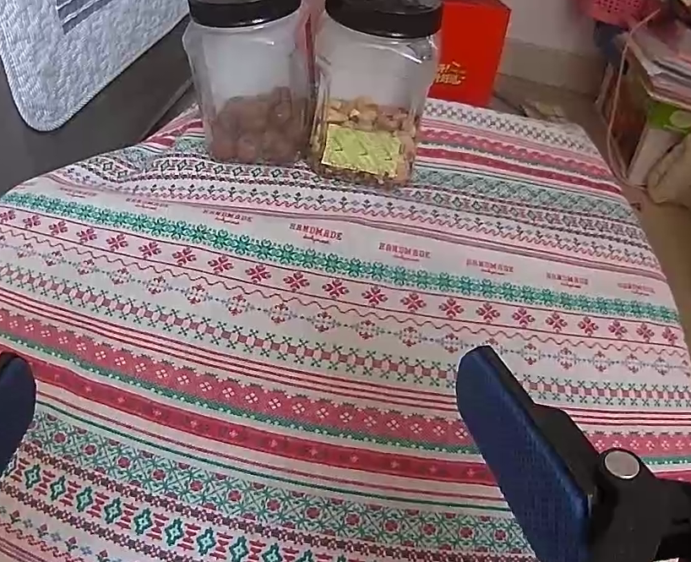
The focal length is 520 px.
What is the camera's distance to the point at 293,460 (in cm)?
28.7

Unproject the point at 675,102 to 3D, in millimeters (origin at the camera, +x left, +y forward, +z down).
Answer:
(-623, 774, -290)

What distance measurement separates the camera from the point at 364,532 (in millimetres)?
263

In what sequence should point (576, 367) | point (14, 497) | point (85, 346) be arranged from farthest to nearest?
point (576, 367) > point (85, 346) > point (14, 497)

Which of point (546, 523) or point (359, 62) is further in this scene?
point (359, 62)

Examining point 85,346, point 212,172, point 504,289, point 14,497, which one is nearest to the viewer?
point 14,497

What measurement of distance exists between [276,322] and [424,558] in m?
0.181

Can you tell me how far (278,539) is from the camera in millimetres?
254

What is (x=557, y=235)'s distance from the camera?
427 millimetres

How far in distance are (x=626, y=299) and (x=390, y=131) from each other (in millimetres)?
250

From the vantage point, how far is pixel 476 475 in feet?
0.956

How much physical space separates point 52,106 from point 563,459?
631 mm

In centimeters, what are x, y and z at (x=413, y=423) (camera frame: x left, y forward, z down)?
(-4.4, 31.2, 8.8)

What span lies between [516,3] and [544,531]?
1284 millimetres

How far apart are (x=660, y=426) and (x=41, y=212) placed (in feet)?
1.689

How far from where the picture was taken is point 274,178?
0.436 meters

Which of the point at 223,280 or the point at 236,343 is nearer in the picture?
the point at 236,343

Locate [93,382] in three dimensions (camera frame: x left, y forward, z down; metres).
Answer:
(0.153, 0.293, 0.067)

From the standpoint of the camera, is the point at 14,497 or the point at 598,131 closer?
the point at 14,497

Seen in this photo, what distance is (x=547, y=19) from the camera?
3.607 feet

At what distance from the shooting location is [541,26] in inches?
44.04

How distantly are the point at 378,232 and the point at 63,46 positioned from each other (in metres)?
0.442

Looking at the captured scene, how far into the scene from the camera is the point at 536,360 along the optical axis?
350 mm
